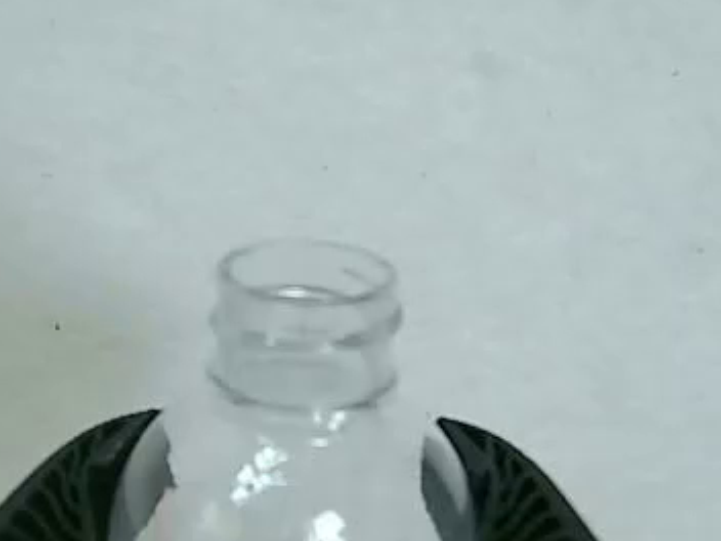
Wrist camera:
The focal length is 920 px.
camera distance: point [191, 322] less than point [691, 333]?
Options: No | Yes
Yes
Judge whether point [166, 423] lies more than 60mm away from the camera.
Options: No | Yes
Yes
what is distance of point [576, 193] to the camera
Options: 391mm | 186mm
186mm
